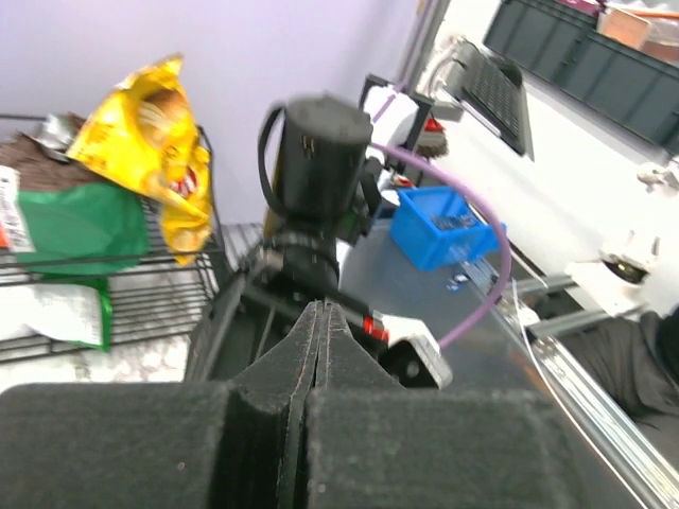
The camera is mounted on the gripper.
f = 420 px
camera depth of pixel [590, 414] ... 72.8 centimetres
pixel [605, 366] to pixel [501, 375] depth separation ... 16.5 centimetres
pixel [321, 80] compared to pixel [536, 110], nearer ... pixel [321, 80]
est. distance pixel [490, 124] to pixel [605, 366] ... 62.0 centimetres
